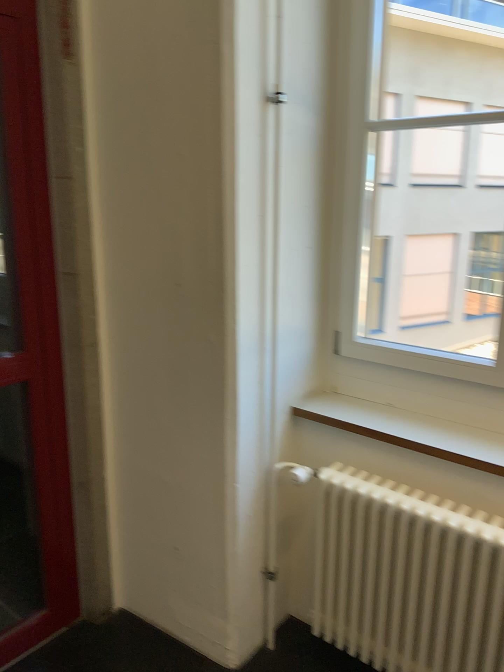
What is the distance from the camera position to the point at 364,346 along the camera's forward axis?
6.54ft

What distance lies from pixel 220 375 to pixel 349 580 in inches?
30.6

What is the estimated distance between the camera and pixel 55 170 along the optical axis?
5.91ft

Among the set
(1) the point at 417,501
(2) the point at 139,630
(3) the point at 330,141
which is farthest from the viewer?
(2) the point at 139,630

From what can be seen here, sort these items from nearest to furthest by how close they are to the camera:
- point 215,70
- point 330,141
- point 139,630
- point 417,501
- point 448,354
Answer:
point 215,70 < point 417,501 < point 448,354 < point 330,141 < point 139,630

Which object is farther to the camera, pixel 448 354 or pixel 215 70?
pixel 448 354

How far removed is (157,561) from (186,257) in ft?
3.72

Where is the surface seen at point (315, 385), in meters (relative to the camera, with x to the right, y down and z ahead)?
(0.25, 0.22, 2.14)

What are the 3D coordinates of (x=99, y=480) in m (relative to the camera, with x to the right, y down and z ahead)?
(-0.56, 0.56, 2.08)

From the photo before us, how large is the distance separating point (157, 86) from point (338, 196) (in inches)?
28.0

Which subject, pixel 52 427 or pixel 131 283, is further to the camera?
pixel 52 427

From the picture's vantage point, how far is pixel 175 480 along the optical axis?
74.6 inches

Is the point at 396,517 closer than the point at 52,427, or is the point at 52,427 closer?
the point at 396,517

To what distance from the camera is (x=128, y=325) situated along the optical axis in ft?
6.18

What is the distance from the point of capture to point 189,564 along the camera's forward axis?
1.95 m

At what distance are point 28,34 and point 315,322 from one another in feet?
4.32

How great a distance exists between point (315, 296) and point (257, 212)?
46 centimetres

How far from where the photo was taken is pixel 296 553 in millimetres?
1977

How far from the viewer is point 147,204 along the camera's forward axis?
1732 millimetres

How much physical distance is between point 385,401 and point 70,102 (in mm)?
1443

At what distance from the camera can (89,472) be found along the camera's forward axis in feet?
6.74

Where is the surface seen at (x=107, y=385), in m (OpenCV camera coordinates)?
(-0.51, 0.20, 2.00)

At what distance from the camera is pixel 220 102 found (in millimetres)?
1521
